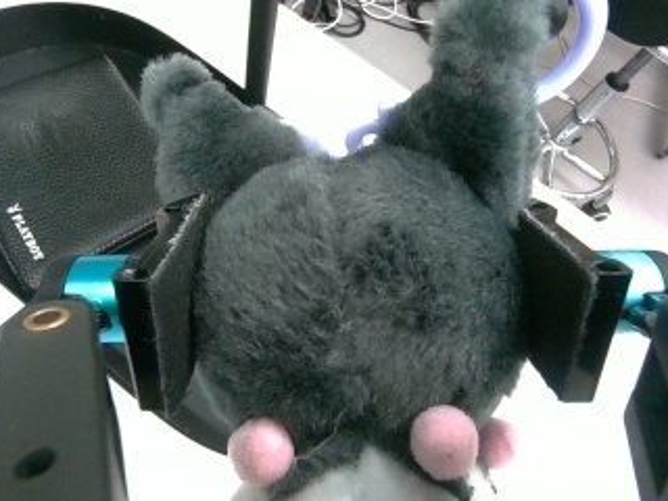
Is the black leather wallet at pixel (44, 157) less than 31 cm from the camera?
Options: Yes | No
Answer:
Yes
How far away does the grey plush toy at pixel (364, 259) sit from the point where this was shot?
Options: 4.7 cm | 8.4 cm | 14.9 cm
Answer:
8.4 cm
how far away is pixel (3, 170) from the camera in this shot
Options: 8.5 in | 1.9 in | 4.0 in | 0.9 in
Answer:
8.5 in
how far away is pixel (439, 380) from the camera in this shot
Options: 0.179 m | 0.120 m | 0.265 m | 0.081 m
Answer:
0.081 m
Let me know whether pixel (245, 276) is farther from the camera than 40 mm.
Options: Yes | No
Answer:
Yes
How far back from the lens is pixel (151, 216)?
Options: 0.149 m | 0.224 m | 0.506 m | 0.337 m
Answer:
0.224 m
